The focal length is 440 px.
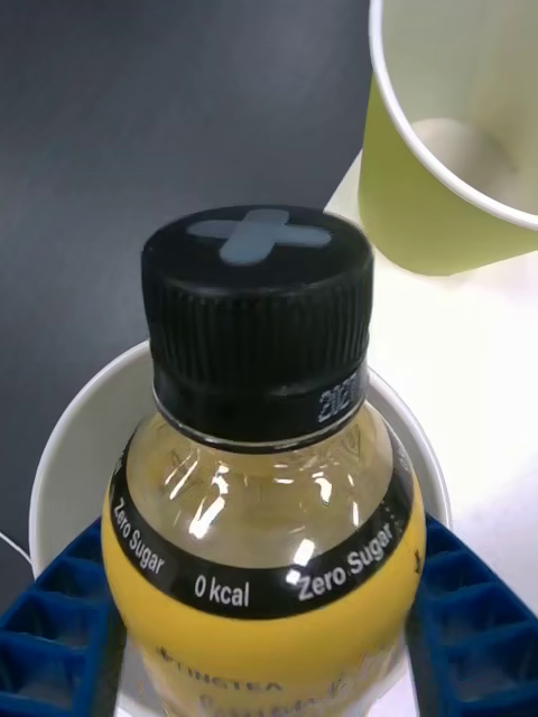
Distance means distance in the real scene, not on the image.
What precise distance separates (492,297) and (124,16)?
1.593 ft

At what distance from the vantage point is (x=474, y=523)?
42.4cm

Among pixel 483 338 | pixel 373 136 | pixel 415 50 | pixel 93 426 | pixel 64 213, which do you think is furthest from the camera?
pixel 64 213

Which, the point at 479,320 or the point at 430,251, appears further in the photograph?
the point at 479,320

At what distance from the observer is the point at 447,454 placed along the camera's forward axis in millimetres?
427

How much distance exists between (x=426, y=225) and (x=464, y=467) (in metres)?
0.25

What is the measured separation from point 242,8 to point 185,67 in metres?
0.09

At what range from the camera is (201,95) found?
45.7 cm

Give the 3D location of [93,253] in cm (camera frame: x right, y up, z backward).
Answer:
(-18.2, 11.2, -45.8)

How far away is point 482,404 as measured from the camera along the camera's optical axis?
1.399ft

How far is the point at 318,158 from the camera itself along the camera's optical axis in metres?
0.44

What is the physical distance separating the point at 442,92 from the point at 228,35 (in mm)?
231

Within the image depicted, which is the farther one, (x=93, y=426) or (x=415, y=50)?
(x=415, y=50)

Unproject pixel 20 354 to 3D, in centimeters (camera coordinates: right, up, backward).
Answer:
(-25.9, 0.6, -45.7)

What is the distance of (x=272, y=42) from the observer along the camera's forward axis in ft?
1.49

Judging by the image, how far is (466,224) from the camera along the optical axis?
24.6 cm

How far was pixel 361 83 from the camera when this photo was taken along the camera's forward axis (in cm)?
44.3
